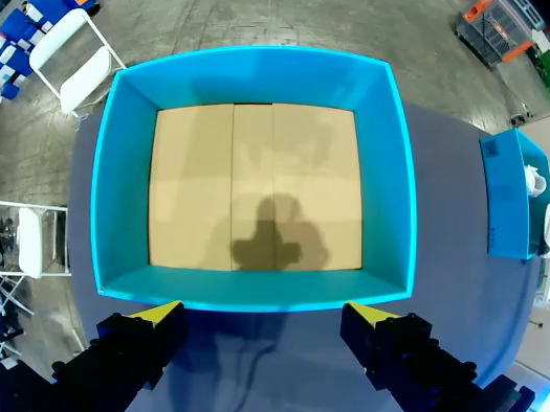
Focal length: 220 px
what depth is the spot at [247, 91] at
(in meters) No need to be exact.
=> 0.32 meters
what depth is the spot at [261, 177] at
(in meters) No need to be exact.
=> 0.34 meters
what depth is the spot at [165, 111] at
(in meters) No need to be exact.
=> 0.34 meters
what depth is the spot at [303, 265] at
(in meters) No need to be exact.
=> 0.33 meters
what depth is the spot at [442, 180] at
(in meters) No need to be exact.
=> 0.37 meters
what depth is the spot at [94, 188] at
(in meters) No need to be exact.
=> 0.20 meters
